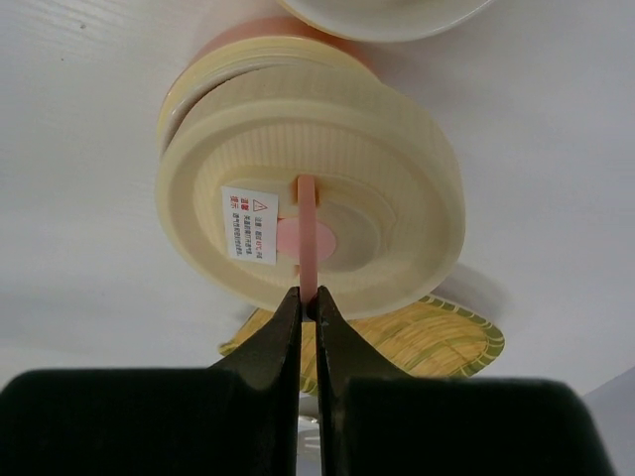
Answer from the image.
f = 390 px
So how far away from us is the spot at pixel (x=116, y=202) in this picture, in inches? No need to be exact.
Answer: 10 inches
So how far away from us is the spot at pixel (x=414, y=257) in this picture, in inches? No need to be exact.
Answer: 6 inches
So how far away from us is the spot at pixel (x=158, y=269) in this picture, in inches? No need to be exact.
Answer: 11 inches
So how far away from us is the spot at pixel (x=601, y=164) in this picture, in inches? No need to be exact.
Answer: 9 inches
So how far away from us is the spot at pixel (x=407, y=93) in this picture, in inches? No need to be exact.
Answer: 8 inches
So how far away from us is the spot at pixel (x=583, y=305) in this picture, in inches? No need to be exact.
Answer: 13 inches
